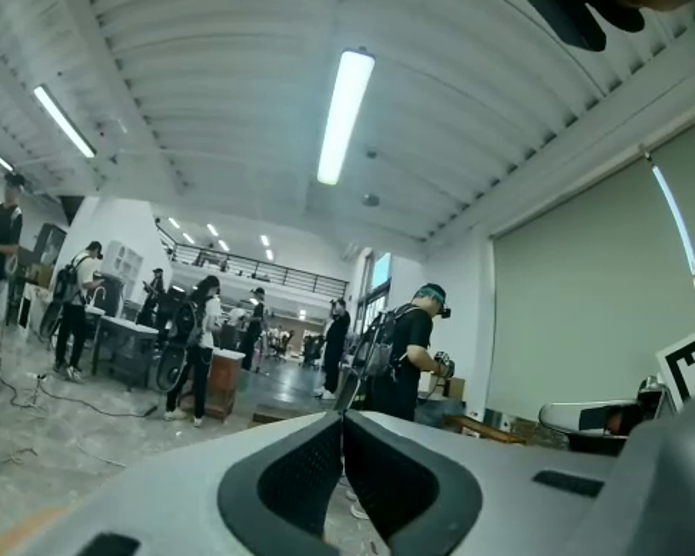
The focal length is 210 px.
- Please estimate how far the hall at (192, 345) lies from the spot at (375, 246). Report lengths in centimeters. No need to be exact.
- 258 centimetres
- Please estimate how far the spot at (385, 127) lies from the spot at (148, 400). Report lengths in centimeters. No need to be exact.
- 358 centimetres
- Please estimate how far the spot at (158, 382) lies from the spot at (409, 329). Report lengths in centimeters. No need to be exact.
- 217 centimetres
- Please estimate how far the spot at (502, 289) lies from the spot at (189, 428). Report lengths in centimeters. No need to be exact.
- 336 centimetres
- Checking: how far is the spot at (148, 400) from my camera right now in centimeters? No need to be exact.
- 158 centimetres
- Need depth of the hall at (192, 345) from the camera. Report lengths in centimeters. No need to be exact.
- 168 centimetres
- Guess how far the spot at (409, 329) is from the lens. Report lengths in centimeters. No need to be exact.
- 127 centimetres
- Range to the spot at (385, 127) in centimeters? No need to be exact.
- 168 centimetres
